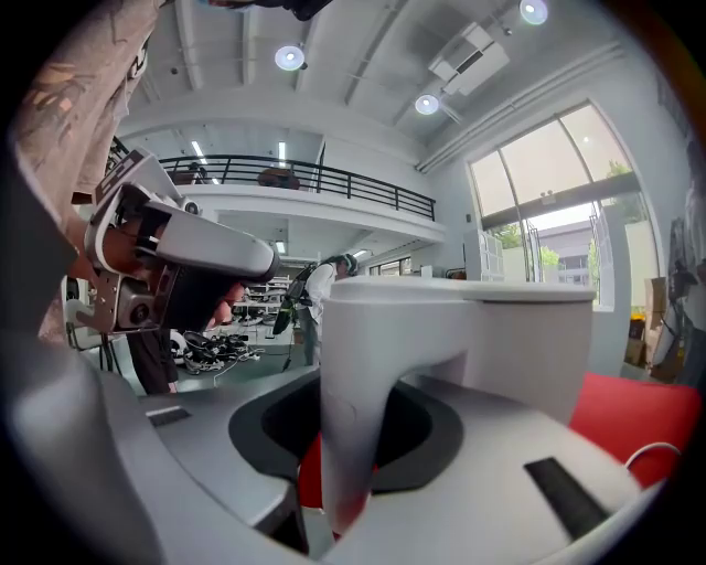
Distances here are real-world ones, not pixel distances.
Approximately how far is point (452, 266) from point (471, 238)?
147.0 centimetres

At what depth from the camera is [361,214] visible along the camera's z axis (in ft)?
9.546

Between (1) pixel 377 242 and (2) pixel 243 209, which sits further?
(1) pixel 377 242

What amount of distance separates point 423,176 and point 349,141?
6.696 feet

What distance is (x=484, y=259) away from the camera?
6.398 ft

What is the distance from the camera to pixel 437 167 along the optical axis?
3514 mm

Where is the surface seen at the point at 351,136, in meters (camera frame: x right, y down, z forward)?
(-0.045, -3.262, 3.043)

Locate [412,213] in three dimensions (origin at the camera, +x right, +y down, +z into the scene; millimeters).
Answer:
(1333, -1547, 3519)

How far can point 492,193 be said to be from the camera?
2.667 m

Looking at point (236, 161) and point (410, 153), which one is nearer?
point (236, 161)

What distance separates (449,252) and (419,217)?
103.5 centimetres

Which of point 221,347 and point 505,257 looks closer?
point 221,347

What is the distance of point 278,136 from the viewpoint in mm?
3229

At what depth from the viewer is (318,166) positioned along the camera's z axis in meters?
2.759

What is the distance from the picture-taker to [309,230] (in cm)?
342.7

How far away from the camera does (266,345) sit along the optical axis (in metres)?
2.322

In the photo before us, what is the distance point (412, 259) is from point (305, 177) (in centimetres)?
334.9
